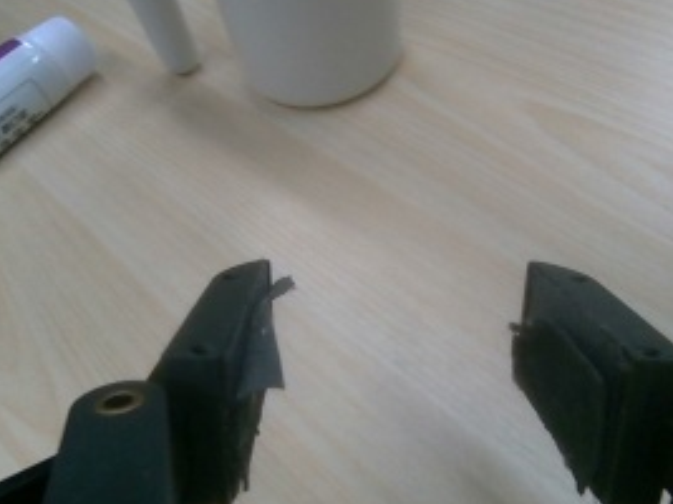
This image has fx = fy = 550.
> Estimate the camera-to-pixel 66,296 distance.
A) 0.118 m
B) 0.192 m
B
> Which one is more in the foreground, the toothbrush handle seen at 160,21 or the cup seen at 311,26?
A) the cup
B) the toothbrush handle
A
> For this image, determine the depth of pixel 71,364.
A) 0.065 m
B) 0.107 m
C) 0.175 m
C
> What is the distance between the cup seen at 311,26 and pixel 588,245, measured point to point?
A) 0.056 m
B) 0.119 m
B
